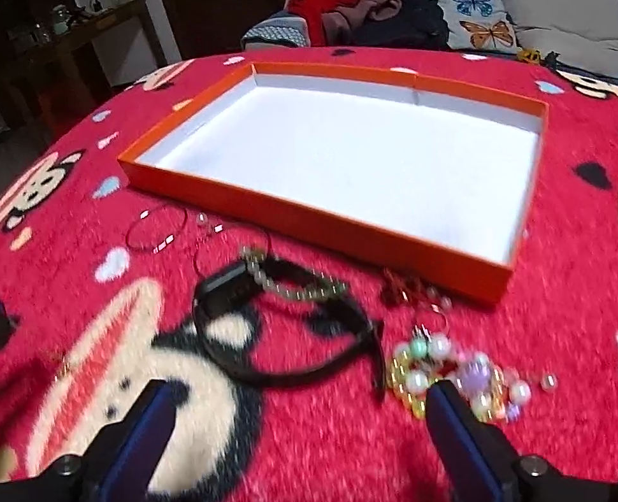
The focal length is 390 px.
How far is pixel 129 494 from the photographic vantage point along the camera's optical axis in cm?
7.0

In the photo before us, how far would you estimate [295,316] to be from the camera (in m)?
0.194

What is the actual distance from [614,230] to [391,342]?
0.172m

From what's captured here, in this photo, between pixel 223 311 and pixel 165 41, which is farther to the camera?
pixel 165 41

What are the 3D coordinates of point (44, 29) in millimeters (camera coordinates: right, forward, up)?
(-1754, 1877, 1545)

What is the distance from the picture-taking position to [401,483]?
128 millimetres

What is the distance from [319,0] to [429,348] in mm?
1475

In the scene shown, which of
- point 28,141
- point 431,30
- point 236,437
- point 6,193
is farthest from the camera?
point 28,141

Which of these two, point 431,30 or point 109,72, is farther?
point 109,72

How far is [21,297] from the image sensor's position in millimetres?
246

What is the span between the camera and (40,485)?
0.057 meters

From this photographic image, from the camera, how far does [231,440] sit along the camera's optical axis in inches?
5.98

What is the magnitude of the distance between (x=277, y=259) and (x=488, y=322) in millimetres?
110

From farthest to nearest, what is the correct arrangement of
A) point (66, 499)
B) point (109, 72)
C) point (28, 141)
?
point (28, 141) > point (109, 72) > point (66, 499)

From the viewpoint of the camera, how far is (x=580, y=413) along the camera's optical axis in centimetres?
13.3

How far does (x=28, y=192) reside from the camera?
0.384 metres

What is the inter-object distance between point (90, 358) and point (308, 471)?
5.57 inches

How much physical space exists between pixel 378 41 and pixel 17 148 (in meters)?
3.540

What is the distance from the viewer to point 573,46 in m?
1.154

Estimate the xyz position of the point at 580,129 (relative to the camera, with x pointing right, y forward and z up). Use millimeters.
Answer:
(241, 276, 114)

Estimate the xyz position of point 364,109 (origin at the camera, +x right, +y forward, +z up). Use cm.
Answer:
(4.9, 32.9, 12.6)

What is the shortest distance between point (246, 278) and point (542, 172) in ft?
0.720
